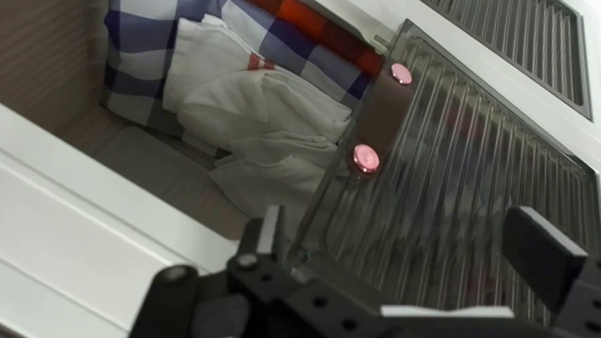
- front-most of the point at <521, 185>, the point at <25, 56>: The point at <521, 185>
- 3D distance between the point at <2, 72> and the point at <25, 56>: 2.1 centimeters
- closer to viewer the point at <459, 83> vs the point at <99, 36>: The point at <459, 83>
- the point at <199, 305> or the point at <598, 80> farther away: The point at <598, 80>
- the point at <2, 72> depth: 30.5 centimeters
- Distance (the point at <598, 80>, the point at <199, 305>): 43.7 centimeters
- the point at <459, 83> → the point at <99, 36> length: 31.4 centimeters
